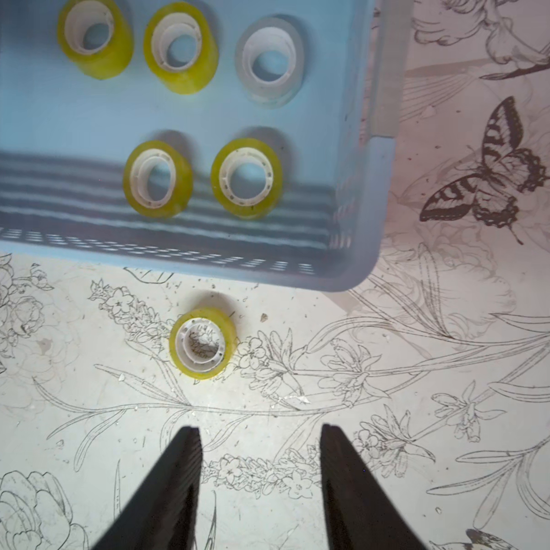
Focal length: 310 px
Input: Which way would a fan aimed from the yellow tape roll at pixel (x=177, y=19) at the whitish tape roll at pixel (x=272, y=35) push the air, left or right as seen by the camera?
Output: right
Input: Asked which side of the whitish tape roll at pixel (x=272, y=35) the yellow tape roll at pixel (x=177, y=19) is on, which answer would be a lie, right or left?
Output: right
